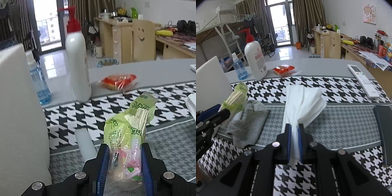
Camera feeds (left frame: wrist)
<question>The spot at x=139, y=107 — depth? Answer in a sentence.</question>
<answer>In this image, the depth of the spot at x=139, y=107 is roughly 14.0cm.</answer>
<question>How far is the green packet at pixel x=125, y=139 from me, looking through this camera? Answer in a sentence.</question>
<answer>The green packet at pixel x=125, y=139 has a depth from the camera of 12.1cm.</answer>
<question>which is deeper the spot at x=111, y=130 or the spot at x=30, y=65
Answer in a sentence.</question>
<answer>Of the pair the spot at x=111, y=130 and the spot at x=30, y=65, the one farther out is the spot at x=30, y=65.</answer>
<question>Distance from camera: which is greater, the spot at x=169, y=0 or the spot at x=161, y=132? Answer in a sentence.</question>
<answer>Of the pair the spot at x=169, y=0 and the spot at x=161, y=132, the one farther out is the spot at x=169, y=0.</answer>
<question>How far away from the viewer does the spot at x=153, y=93 sit? Answer in a sentence.</question>
<answer>The spot at x=153, y=93 has a depth from the camera of 32.0cm.</answer>
<question>How far does the camera sit from the spot at x=138, y=83? Answer in a sentence.</question>
<answer>From the viewpoint of this photo, the spot at x=138, y=83 is 36.1cm away.</answer>
